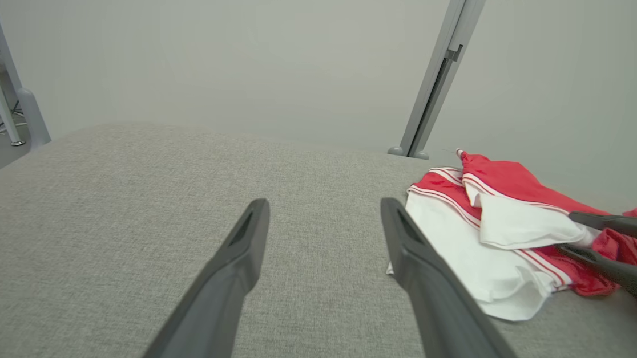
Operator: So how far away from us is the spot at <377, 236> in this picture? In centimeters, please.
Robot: 23.7 centimeters.
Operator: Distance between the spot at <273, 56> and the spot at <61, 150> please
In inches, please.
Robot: 17.4 inches.
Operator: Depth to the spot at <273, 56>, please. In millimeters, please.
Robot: 635 millimeters.
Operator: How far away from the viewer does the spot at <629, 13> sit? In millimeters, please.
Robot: 530 millimeters.
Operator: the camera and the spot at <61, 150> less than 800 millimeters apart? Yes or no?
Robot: Yes.
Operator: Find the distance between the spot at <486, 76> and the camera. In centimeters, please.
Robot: 62.7 centimeters.
